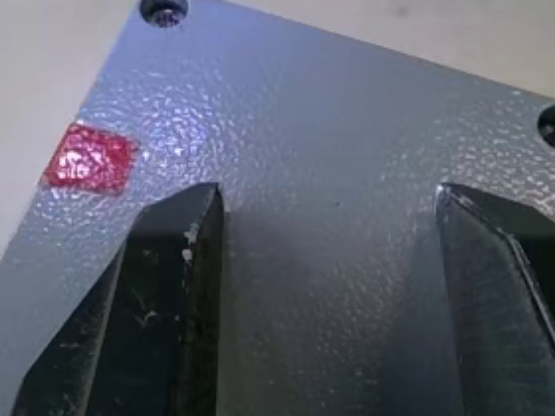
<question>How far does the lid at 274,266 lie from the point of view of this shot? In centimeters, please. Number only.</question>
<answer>10.2</answer>
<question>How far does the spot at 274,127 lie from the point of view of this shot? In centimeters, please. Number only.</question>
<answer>10.9</answer>
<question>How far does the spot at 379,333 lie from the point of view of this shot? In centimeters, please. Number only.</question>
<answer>9.9</answer>
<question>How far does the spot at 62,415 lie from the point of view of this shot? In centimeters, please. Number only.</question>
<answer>6.3</answer>
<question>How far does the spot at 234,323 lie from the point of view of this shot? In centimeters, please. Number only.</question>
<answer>9.9</answer>
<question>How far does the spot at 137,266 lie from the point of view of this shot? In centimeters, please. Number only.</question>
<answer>7.4</answer>
